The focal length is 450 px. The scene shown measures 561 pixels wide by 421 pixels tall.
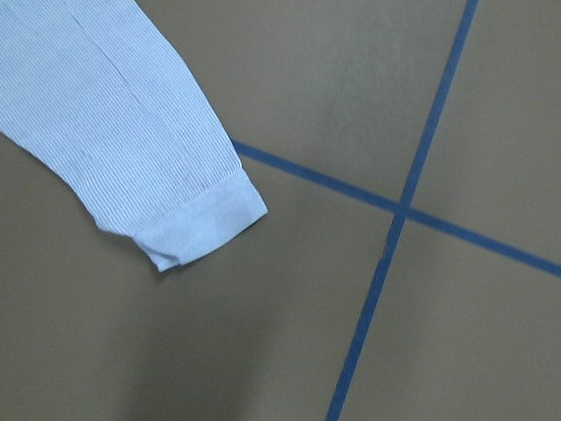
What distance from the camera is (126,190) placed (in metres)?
0.381

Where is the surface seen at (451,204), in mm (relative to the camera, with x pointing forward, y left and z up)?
(386, -147, 5)

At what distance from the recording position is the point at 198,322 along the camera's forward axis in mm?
366

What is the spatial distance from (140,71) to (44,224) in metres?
0.153

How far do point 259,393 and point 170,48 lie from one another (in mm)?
303

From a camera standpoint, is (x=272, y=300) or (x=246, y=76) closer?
(x=272, y=300)

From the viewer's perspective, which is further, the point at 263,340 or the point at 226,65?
the point at 226,65

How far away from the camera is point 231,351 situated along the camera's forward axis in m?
0.362

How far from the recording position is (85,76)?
401mm

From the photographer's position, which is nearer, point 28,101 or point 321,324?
point 321,324

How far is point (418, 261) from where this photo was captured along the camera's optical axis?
37.7cm

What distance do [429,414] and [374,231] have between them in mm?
151

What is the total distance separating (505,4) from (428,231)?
0.757ft

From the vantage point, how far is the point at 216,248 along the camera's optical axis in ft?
1.228

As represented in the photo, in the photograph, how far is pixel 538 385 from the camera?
1.183ft

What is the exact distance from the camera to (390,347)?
1.194 ft

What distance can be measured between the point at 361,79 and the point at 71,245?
0.285 metres

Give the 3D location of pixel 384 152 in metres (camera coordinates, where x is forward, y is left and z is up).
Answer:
(0.393, -0.091, 0.050)

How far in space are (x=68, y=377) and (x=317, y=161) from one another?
264 mm

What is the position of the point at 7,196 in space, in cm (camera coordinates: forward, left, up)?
(38.1, 22.5, 1.2)

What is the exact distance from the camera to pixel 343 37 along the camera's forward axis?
16.26 inches
